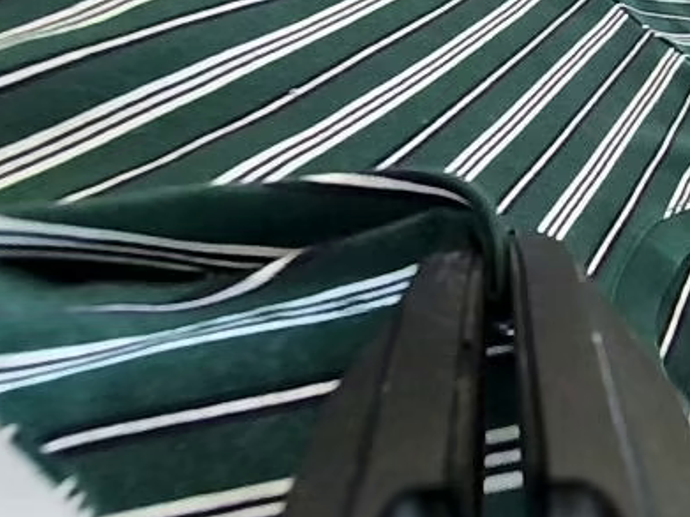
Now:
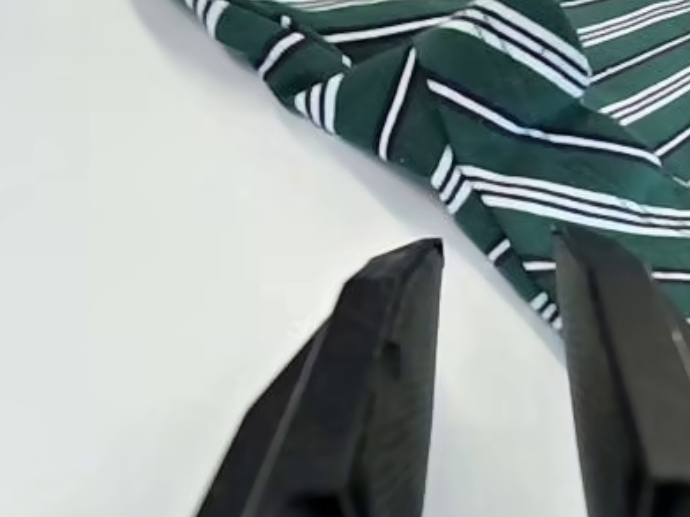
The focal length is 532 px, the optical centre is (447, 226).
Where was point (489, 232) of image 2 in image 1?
moved
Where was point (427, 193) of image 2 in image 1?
moved
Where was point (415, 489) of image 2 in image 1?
on the gripper
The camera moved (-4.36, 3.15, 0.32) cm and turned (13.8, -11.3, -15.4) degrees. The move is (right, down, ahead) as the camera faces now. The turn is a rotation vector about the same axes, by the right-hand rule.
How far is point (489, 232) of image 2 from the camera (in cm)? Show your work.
In image 1: it moved, so can't triangulate
Depth: about 16.0 cm
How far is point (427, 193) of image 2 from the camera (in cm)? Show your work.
In image 1: it moved, so can't triangulate
Depth: about 16.8 cm
